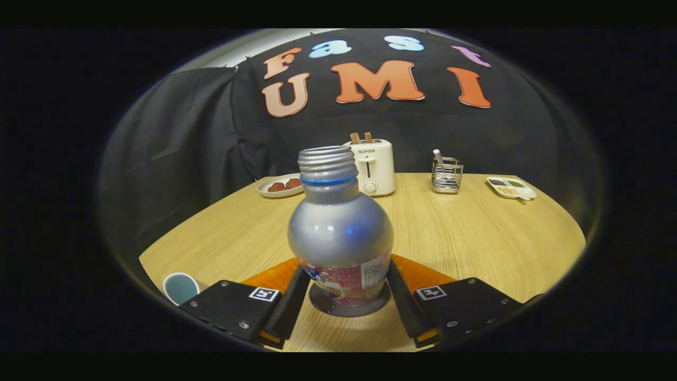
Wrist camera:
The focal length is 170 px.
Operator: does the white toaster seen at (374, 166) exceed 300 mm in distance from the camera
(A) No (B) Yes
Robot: (B)
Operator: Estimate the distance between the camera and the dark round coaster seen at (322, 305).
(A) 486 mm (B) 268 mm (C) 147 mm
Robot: (C)
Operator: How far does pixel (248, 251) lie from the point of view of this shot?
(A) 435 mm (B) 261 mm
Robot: (B)
